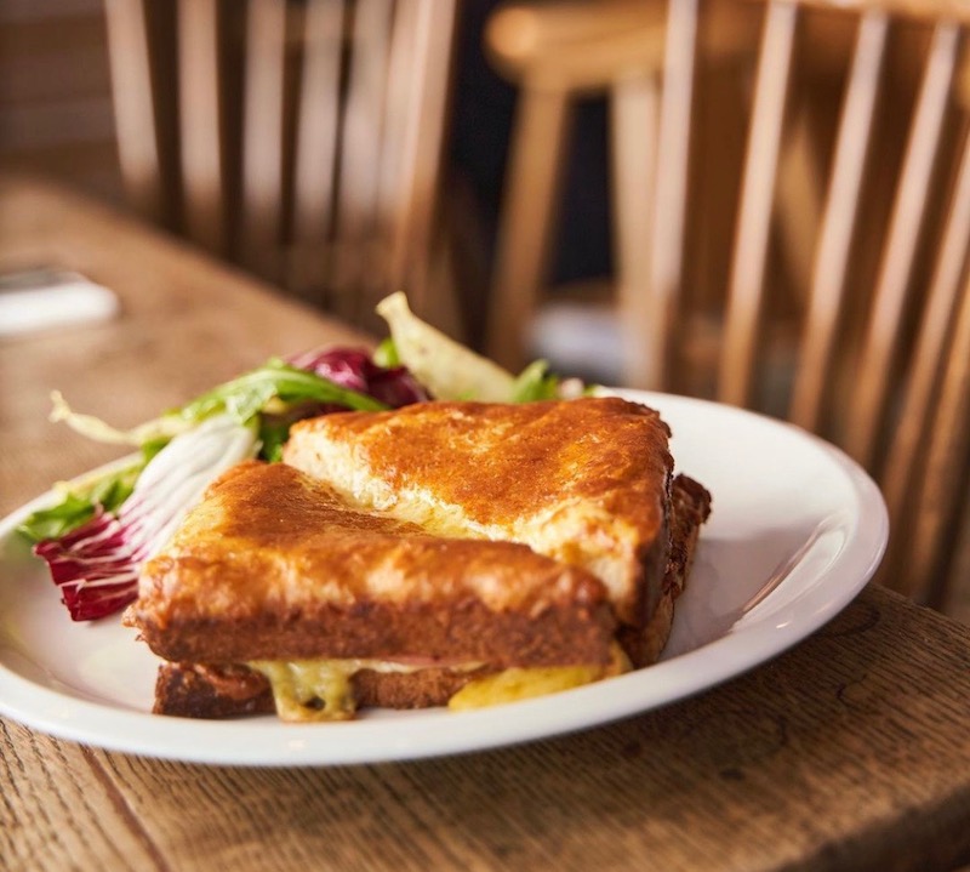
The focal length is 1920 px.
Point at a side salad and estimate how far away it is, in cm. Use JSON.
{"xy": [237, 433], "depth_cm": 54.5}
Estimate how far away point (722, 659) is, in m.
0.397
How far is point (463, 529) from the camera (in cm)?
42.3
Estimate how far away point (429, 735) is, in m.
0.380
